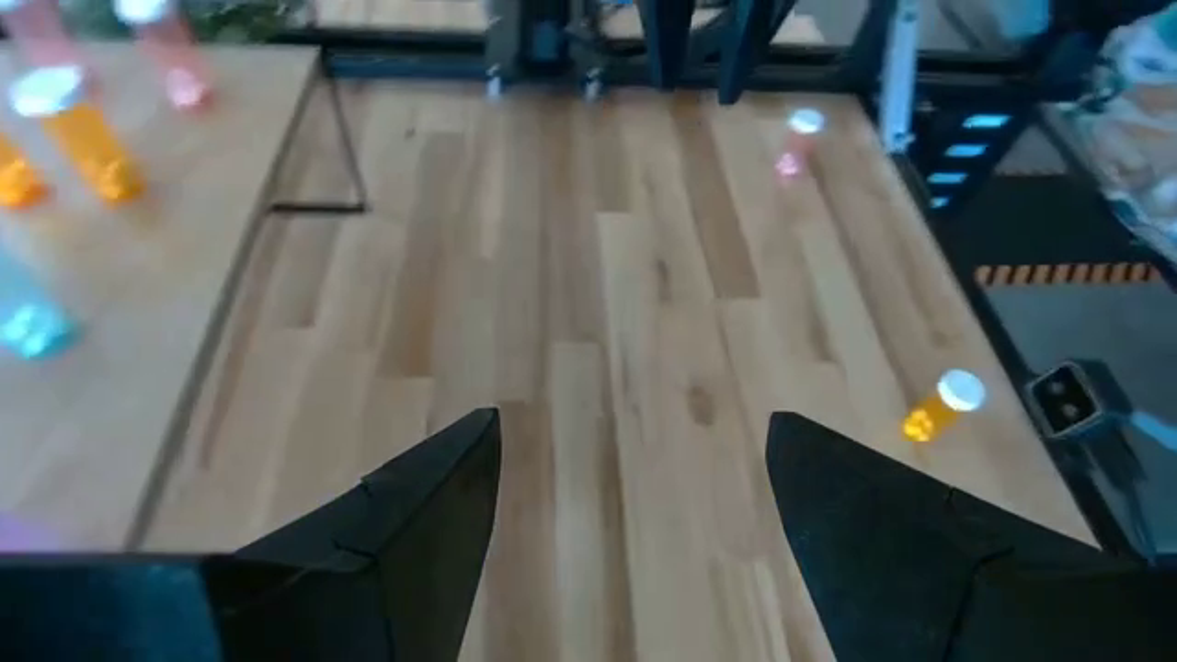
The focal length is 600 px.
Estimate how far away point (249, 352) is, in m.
0.43
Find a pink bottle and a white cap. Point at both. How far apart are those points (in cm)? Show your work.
Pink bottle: pixel (181, 85), depth ≈ 35.3 cm
White cap: pixel (962, 388), depth ≈ 39.2 cm
Offset in the image plane ≈ 52.6 cm
Depth offset = 39.2 − 35.3 = 3.9 cm
Distance = √(offset in the image plane² + depth offset²) = √(52.6² + 3.9²) = 52.7 cm
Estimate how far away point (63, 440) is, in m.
0.23
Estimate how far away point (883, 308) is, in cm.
51.1
